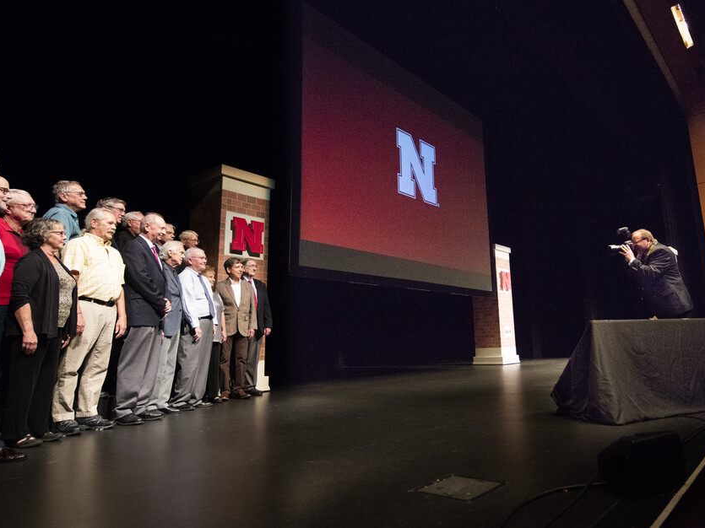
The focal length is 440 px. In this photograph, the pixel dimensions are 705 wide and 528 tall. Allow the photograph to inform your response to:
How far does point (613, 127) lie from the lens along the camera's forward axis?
7.99 meters

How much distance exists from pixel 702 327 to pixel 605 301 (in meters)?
8.09

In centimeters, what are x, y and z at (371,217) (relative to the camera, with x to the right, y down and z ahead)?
(22, -54, 504)

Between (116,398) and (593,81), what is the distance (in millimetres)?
7444

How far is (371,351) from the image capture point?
9.57m

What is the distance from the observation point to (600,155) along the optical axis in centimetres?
893

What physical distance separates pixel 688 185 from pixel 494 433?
29.9 ft

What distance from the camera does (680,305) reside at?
3.02 m

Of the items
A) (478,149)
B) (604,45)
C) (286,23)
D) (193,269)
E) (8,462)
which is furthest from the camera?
(478,149)

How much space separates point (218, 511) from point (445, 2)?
5800 millimetres

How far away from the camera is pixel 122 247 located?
316 centimetres

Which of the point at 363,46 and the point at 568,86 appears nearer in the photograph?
the point at 363,46

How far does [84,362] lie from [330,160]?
2.96 m

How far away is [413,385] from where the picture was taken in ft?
14.9

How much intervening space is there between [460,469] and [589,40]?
6490 millimetres

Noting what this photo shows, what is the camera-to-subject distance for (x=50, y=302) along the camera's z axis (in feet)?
7.45

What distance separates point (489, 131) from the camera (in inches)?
328

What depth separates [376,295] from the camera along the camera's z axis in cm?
969

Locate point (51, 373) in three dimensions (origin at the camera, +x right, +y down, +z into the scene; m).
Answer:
(-1.60, 0.58, 2.36)

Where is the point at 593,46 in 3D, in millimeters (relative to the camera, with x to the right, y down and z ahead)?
(3405, -3062, 6076)

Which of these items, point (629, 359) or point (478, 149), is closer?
point (629, 359)

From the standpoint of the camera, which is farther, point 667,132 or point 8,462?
point 667,132

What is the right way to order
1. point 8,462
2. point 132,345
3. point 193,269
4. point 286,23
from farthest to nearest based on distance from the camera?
point 286,23 → point 193,269 → point 132,345 → point 8,462
